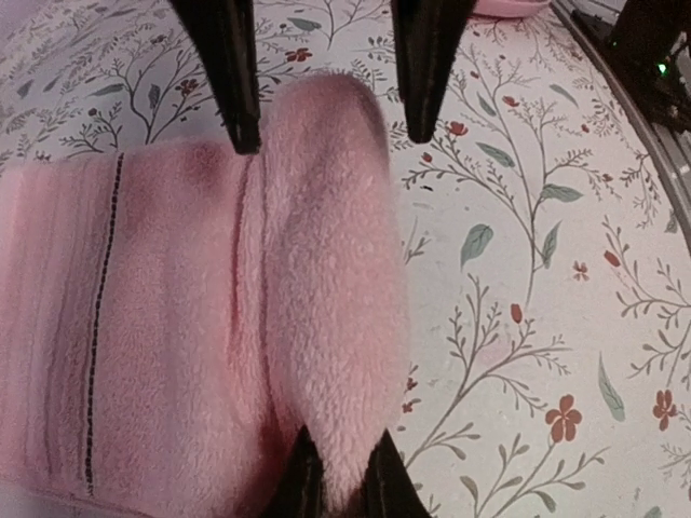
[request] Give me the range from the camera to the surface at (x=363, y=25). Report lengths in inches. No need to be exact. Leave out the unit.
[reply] 10
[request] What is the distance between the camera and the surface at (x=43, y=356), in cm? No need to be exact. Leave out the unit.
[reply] 10
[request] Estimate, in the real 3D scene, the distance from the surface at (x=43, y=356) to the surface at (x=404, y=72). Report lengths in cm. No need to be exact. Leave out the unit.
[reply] 16
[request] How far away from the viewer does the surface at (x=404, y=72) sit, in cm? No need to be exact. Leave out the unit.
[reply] 11
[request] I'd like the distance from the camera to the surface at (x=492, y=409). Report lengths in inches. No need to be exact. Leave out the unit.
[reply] 5
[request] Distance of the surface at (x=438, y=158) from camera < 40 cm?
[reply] Yes
